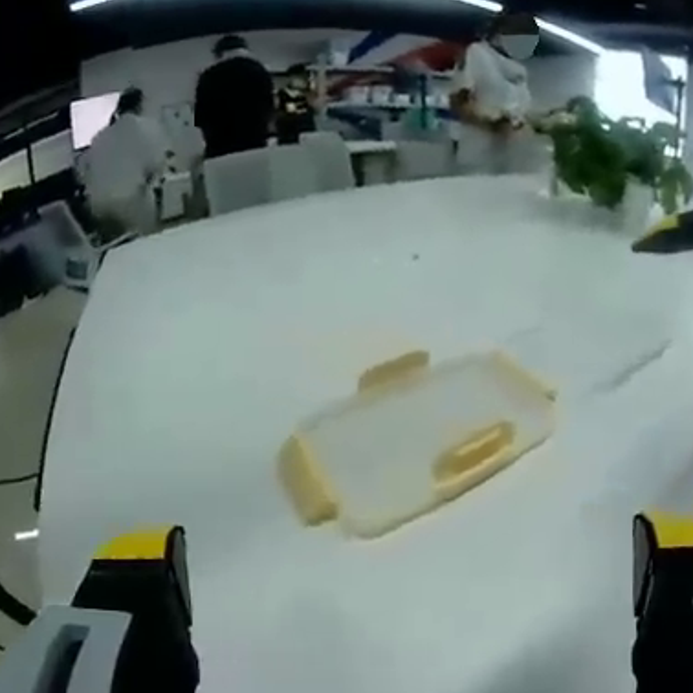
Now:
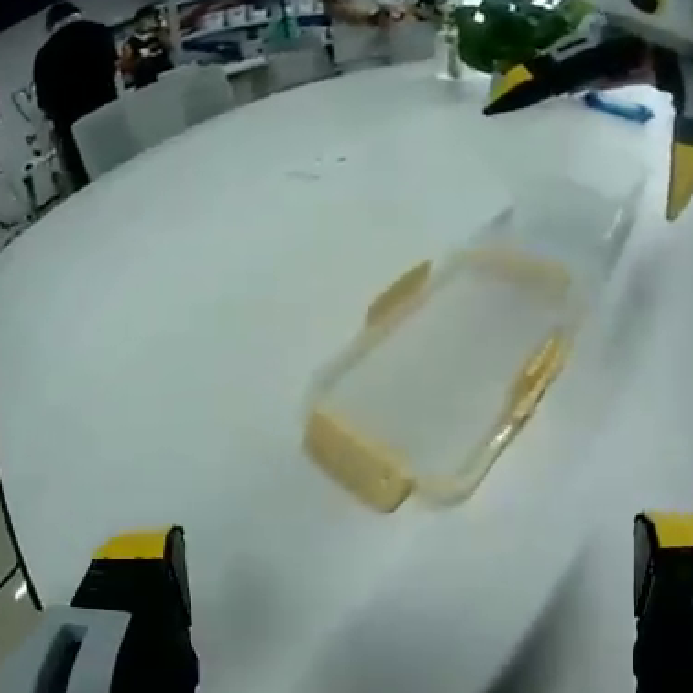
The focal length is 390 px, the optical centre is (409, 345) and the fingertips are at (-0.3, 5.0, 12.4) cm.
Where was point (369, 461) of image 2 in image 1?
[314, 488]
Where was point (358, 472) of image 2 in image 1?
[302, 493]
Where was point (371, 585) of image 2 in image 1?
[269, 575]
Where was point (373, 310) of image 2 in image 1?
[364, 378]
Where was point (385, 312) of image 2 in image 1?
[379, 382]
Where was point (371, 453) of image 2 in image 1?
[317, 483]
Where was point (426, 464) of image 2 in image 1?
[353, 503]
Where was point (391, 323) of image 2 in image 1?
[383, 393]
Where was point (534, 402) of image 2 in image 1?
[471, 483]
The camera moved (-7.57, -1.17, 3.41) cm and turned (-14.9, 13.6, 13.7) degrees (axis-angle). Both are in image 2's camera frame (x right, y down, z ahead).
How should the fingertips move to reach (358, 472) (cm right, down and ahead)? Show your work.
Same point in image 1: (302, 493)
Lens distortion: noticeable, but triangulation still works here
With the camera's turn undone = (302, 493) rotated by (14.9, -13.6, -13.7) degrees = (234, 425)
Disparity in x = 234 - 358 = -124 px
Pixels from centre = 234 - 409 = -175 px
Depth = (focal length × move right - pixels from centre × move ahead) / disparity = (390 × (-7.57) - (-175) × 3.41) / (-124) = (-2952.3 - (-596.75)) / (-124) = -2355.55 / (-124) = 19.0 cm
Right of the camera ≈ -2.6 cm
Down from the camera ≈ 6.4 cm
From the fingertips = (right, down, depth) - fingertips = (-2.6, 6.4, 19.0) - (-0.3, 5.0, 12.4) = (-2.3, 1.4, 6.6) cm
Between the fingers? no
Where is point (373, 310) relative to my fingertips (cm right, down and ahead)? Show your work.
Same point in image 1: (364, 378)
Lens distortion: small
With the camera's turn undone = (364, 378) rotated by (14.9, -13.6, -13.7) degrees = (263, 297)
Disparity in x = 263 - 373 = -110 px
Pixels from centre = 263 - 409 = -146 px
Depth = (focal length × move right - pixels from centre × move ahead) / disparity = (390 × (-7.57) - (-146) × 3.41) / (-110) = (-2952.3 - (-497.86)) / (-110) = -2454.44 / (-110) = 22.3 cm
Right of the camera = (x - centre x) × depth / focal length = (373 - 409) × 22.3 / 390 = -2.1 cm
Down from the camera = (y - centre y) × depth / focal length = (310 - 345) × 22.3 / 390 = -2.0 cm
From the fingertips = (right, down, depth) - fingertips = (-2.1, -2.0, 22.3) - (-0.3, 5.0, 12.4) = (-1.8, -7.0, 9.9) cm
Between the fingers? no
